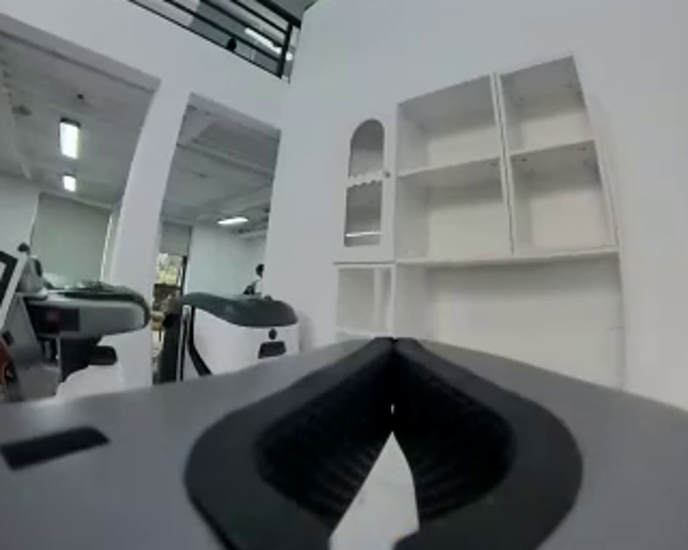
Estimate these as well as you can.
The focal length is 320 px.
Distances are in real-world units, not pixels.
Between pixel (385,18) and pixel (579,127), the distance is 146.2 centimeters.
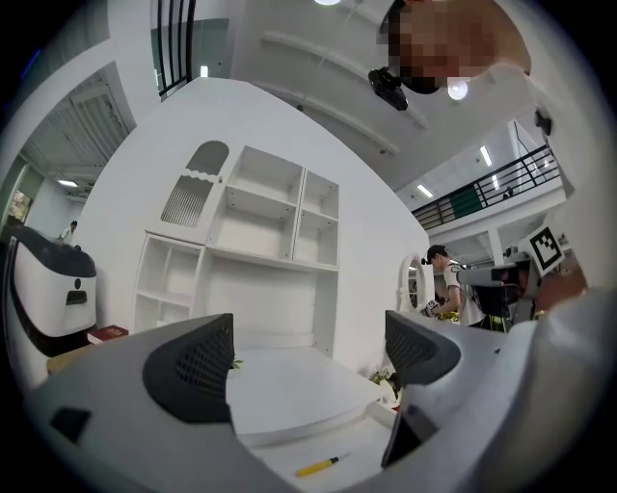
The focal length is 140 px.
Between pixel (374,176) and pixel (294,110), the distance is 132.8 centimeters.
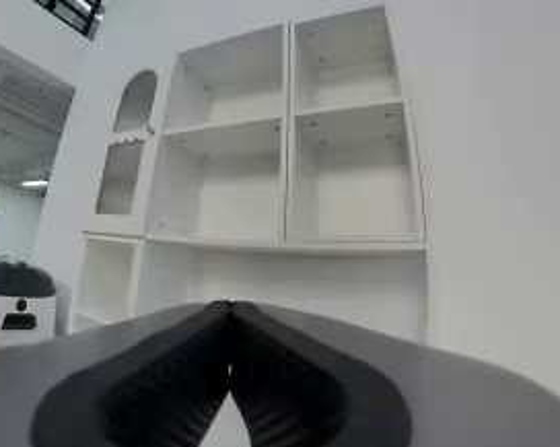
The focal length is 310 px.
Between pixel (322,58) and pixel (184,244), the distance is 72.2 centimeters.
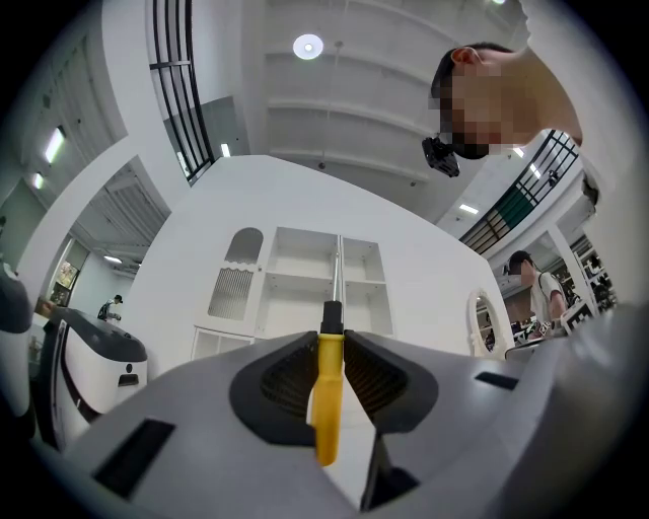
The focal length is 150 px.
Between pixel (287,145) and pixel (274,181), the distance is 347.7 centimeters.
